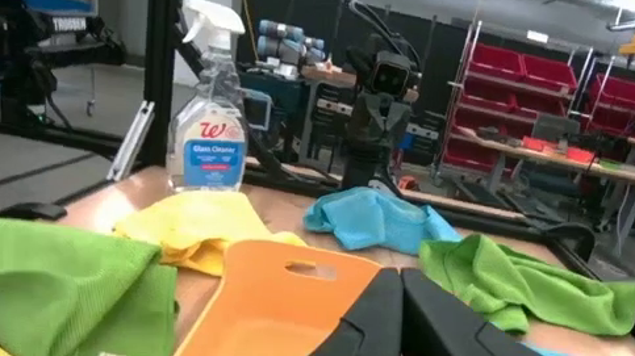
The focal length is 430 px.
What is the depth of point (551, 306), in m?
0.51
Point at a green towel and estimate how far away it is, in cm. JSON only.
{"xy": [55, 289], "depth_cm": 27.9}
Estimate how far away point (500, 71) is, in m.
4.07
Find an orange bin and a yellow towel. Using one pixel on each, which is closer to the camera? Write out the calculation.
Orange bin: pixel (292, 285), depth ~ 37.4 cm
Yellow towel: pixel (195, 222), depth ~ 45.7 cm
Compare the depths: 37.4 < 45.7
Closer to the camera: orange bin
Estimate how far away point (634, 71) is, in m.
4.30
